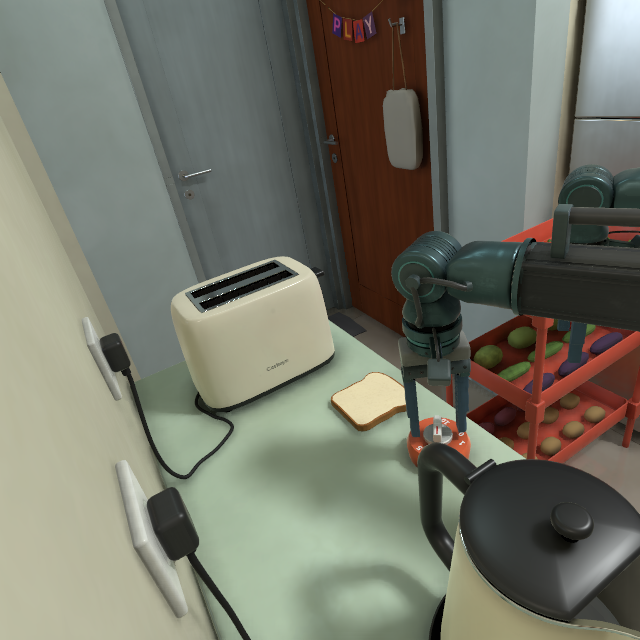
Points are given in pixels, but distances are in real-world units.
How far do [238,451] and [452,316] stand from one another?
0.41m

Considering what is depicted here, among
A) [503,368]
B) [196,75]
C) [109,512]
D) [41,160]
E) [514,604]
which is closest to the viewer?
[109,512]

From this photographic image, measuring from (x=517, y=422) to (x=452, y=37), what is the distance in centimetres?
130.8

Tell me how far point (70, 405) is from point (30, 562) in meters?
0.17

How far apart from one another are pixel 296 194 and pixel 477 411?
1.48 m

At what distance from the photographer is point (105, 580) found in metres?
0.19

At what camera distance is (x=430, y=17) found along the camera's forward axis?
1.45 meters

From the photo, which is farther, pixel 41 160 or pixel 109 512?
pixel 41 160

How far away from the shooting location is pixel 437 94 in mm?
1557

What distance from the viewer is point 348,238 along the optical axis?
2.56 metres

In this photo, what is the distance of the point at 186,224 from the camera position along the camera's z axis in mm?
2185

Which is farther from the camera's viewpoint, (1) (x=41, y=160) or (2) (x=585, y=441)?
(1) (x=41, y=160)

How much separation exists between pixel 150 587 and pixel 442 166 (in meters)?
1.68

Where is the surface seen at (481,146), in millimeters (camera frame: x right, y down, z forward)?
(540, -580, 1524)

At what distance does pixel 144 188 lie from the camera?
6.701ft

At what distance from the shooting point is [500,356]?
4.656 feet

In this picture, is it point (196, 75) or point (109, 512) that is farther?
point (196, 75)

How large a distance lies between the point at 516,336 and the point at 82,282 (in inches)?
71.42

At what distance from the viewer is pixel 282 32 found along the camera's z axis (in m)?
2.13

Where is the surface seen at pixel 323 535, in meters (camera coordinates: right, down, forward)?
(0.004, 0.270, 0.572)

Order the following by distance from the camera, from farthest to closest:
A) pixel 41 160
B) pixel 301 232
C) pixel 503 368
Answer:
1. pixel 301 232
2. pixel 41 160
3. pixel 503 368

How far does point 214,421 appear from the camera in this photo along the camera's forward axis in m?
0.80

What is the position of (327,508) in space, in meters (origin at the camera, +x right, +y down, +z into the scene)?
(0.010, 0.250, 0.605)
